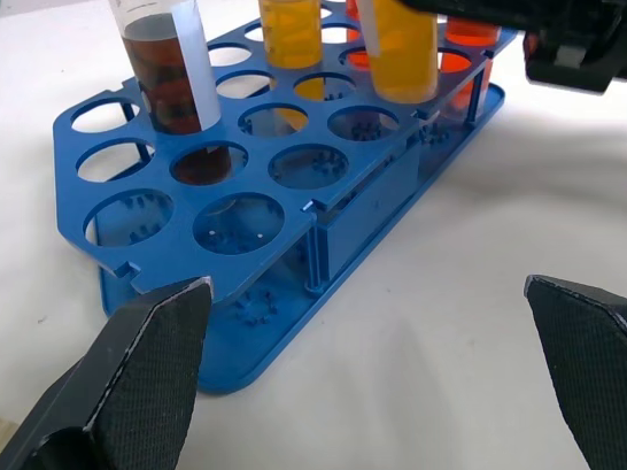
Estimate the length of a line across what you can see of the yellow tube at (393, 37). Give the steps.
Physical size ≈ 2.8 cm
Opposite edges: (365, 42), (436, 30)
Apparent size = √((436 − 365)² + (42 − 30)²) = 72 px
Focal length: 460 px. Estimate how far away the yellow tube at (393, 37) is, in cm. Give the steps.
Depth = focal length × physical size ÷ apparent size = 460 × 2.8 ÷ 72 = 17.9 cm
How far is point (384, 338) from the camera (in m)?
0.166
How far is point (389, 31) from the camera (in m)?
0.172
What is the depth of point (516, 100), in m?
0.278
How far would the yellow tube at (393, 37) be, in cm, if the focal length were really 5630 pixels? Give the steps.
Depth = focal length × physical size ÷ apparent size = 5630 × 2.8 ÷ 72 = 218.9 cm
